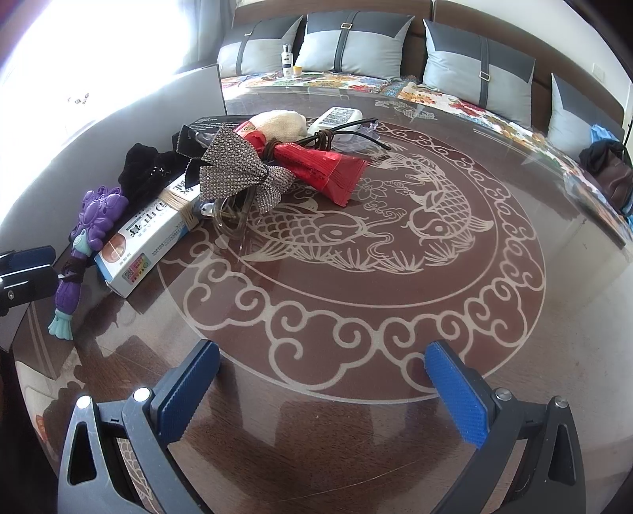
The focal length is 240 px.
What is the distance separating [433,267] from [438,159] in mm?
161

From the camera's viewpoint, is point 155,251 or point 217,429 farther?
point 155,251

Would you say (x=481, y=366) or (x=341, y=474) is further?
(x=481, y=366)

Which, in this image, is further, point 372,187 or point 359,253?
point 372,187

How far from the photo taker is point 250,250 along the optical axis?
0.15 m

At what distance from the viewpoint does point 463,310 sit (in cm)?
12.6

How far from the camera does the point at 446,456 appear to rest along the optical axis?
0.08 m

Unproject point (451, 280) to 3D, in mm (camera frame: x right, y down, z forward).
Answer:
(83, 6, 139)

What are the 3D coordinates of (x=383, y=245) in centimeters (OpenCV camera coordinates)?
(4.1, -1.7, 15.6)

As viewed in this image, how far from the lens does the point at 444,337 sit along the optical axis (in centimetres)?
11.8

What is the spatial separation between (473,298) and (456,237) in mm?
52

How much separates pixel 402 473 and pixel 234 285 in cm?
13.8

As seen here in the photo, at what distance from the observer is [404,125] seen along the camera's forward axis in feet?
0.94

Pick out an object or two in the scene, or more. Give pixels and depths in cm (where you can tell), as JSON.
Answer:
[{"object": "glass table", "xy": [356, 276]}, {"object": "dark cable", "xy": [328, 136]}, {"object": "red packet", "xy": [328, 166], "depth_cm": 16.7}, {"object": "bow", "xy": [237, 169], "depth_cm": 12.8}, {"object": "beige pouch", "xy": [281, 122], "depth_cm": 18.6}, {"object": "wand", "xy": [99, 209]}]

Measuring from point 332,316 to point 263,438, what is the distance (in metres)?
0.07

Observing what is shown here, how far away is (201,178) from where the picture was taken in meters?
0.13

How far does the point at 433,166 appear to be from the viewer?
0.719 feet

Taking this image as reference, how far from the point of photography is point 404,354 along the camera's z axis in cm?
11.4
